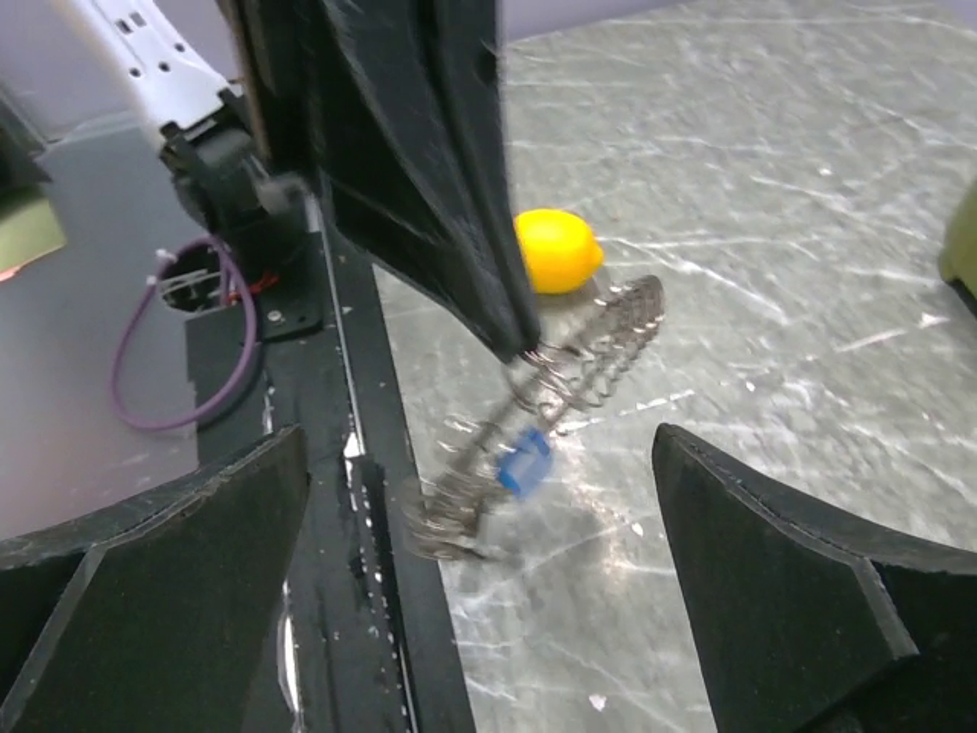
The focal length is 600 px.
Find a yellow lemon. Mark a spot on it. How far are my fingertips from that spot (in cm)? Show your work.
Where the fingertips would meet: pixel (478, 438), depth ≈ 14.9 cm
Yellow lemon: pixel (561, 251), depth ≈ 46.3 cm
Ahead = object depth − fingertip depth = 46.3 − 14.9 = 31.4 cm
Right of the fingertips ≈ 5.2 cm
Down from the fingertips ≈ -10.5 cm
Distance = √(ahead² + right² + down²) = √(31.4² + 5.2² + (-10.5)²) = 33.5 cm
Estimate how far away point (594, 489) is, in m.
0.416
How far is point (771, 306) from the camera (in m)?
0.486
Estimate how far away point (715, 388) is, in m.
0.450
